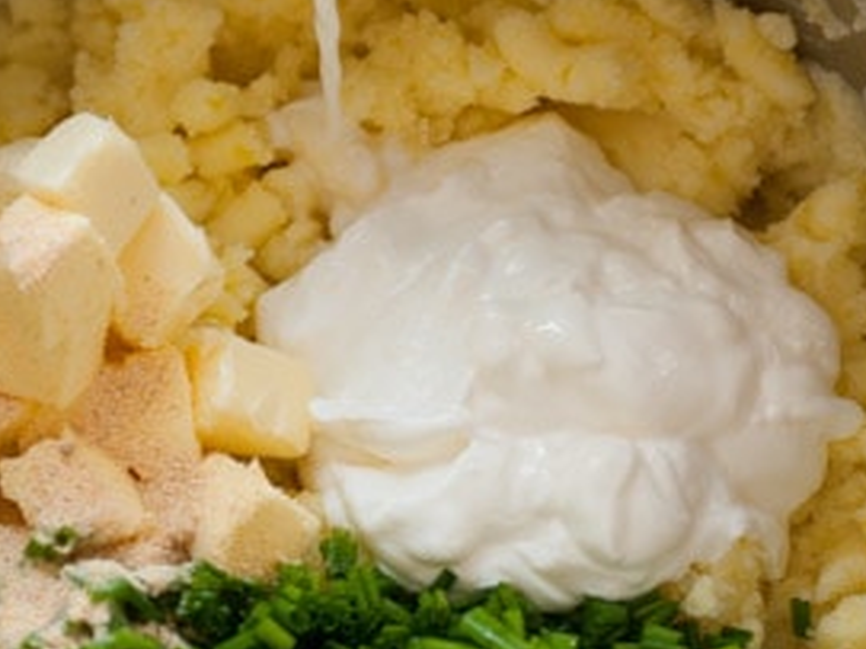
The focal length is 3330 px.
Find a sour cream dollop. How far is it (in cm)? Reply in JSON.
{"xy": [554, 375], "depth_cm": 57.7}
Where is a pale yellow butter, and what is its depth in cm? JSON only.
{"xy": [39, 305], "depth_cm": 55.4}
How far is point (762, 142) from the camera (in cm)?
60.5
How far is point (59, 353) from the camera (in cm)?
56.2
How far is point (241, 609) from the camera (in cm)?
55.6
